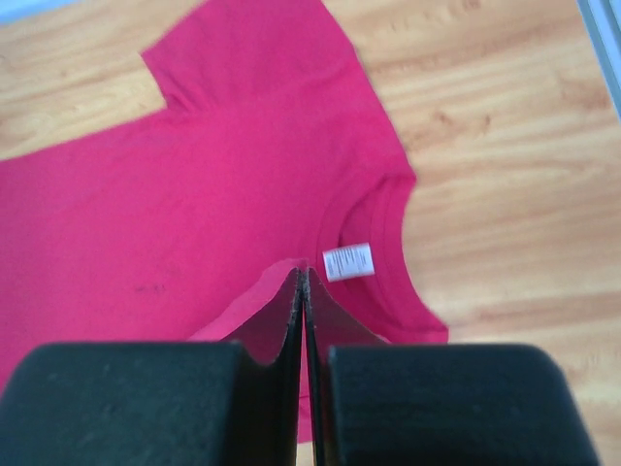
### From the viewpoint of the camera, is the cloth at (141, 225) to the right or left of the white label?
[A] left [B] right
[A] left

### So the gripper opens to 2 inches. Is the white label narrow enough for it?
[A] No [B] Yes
[B] Yes

